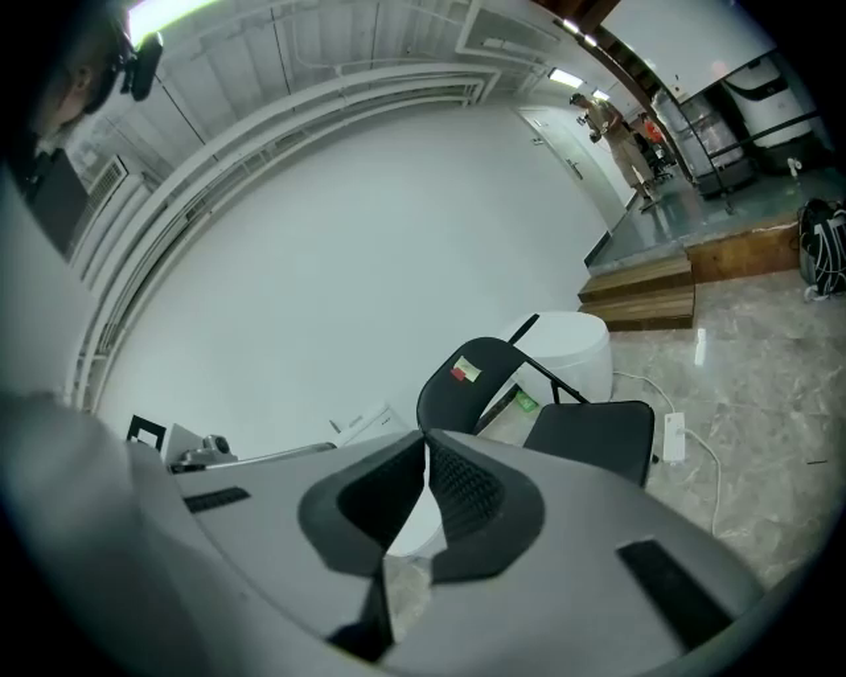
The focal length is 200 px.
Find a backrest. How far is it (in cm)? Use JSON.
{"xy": [451, 402], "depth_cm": 56.5}
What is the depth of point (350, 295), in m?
1.236
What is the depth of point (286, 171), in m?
1.141
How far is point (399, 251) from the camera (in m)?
1.314
